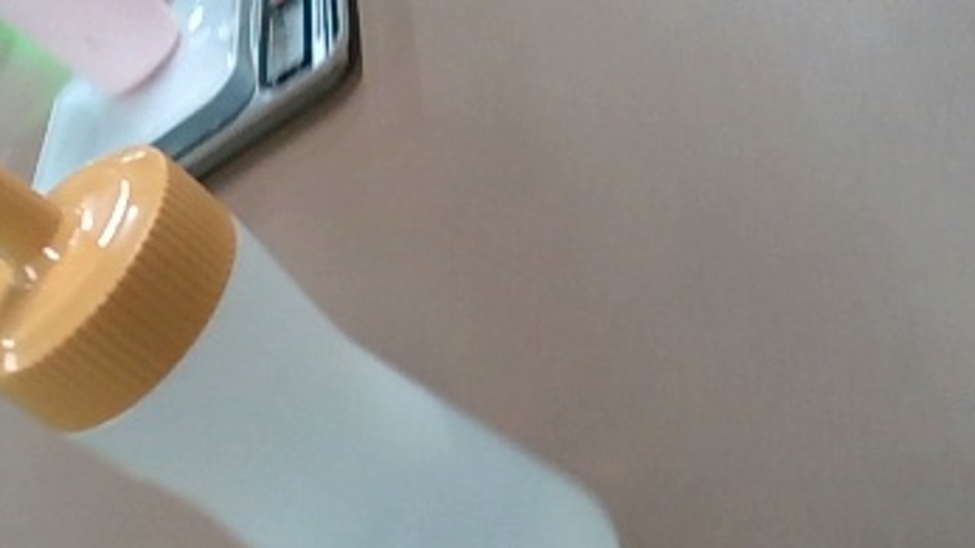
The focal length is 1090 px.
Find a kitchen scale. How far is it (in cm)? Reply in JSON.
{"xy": [262, 51], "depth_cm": 53.3}
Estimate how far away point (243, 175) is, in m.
0.522
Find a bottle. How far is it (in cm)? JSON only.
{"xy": [136, 318], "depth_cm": 17.5}
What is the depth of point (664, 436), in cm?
28.8
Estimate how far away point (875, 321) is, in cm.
26.8
